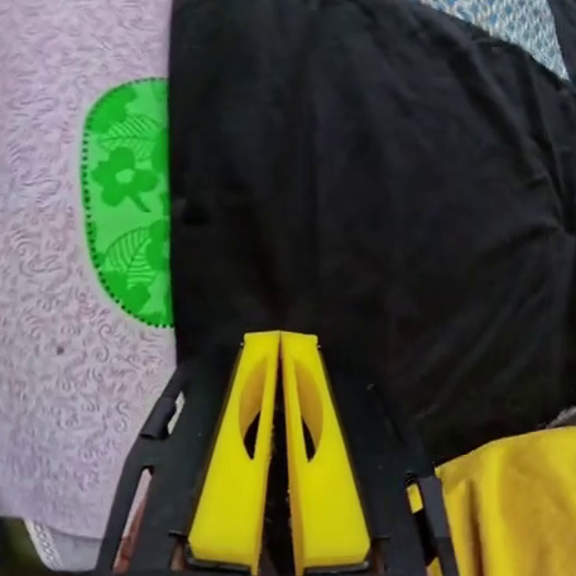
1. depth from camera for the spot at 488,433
Approximately 0.32 metres
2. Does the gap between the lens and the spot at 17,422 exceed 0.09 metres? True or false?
True
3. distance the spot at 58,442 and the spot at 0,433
Approximately 0.05 metres
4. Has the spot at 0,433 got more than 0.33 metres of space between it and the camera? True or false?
False
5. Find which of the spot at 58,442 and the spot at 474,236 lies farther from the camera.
The spot at 474,236
